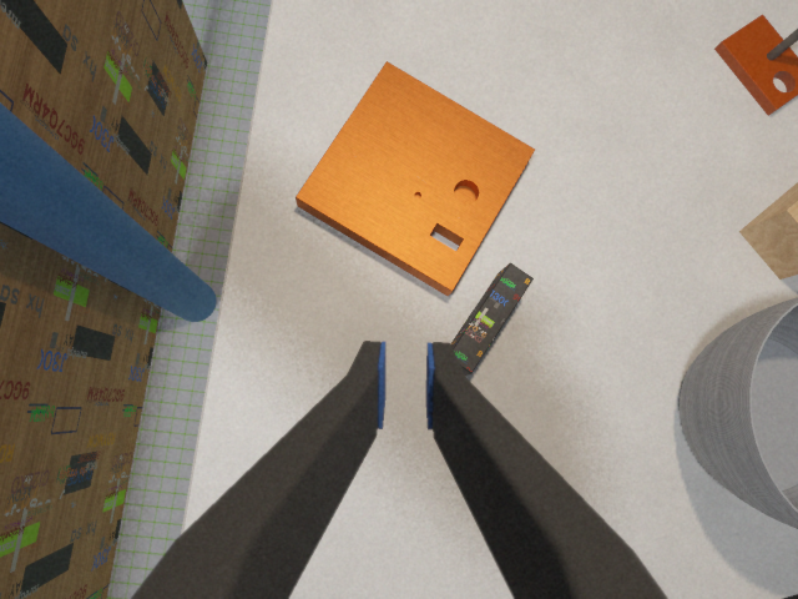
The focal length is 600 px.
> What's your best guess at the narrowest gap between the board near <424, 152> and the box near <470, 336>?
2.0 cm
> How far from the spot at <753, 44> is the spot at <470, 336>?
33.4 cm
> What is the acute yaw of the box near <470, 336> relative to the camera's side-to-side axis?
55°
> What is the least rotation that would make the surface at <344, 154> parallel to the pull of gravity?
90°
